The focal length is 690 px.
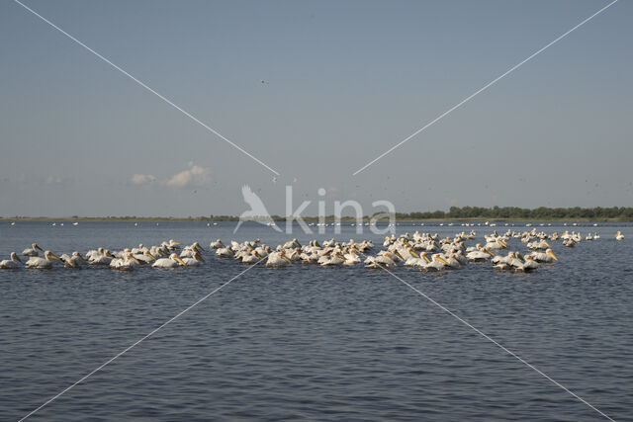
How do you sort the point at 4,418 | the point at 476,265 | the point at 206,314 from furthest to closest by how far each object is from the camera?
1. the point at 476,265
2. the point at 206,314
3. the point at 4,418

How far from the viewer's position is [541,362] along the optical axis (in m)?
17.8

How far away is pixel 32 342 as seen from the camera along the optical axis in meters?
20.5

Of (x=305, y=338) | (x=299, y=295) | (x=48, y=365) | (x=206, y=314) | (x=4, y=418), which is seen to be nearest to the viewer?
(x=4, y=418)

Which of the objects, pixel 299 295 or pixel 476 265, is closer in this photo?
pixel 299 295

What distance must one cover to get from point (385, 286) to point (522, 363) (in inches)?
759

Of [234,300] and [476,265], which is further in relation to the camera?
[476,265]

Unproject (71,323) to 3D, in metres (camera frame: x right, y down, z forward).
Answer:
(-8.58, 3.95, 24.08)

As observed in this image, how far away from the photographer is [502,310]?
27125 millimetres

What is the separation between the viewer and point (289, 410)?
13.7 m

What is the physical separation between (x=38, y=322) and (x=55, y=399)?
420 inches

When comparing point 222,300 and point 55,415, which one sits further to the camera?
point 222,300

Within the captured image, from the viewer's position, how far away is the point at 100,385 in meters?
15.5

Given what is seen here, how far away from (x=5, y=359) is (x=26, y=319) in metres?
7.22

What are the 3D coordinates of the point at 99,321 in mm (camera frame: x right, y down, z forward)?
(-7764, 3962, 24578)

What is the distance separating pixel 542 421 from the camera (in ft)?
42.7

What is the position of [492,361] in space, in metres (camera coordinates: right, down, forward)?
(4.57, 3.91, 17.89)

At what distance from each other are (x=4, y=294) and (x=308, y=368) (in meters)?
21.6

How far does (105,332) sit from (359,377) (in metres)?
9.94

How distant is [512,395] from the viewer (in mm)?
14711

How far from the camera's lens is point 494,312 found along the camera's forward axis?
2666cm

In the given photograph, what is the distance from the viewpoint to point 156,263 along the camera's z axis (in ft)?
161

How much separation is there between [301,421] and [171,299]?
63.2 feet
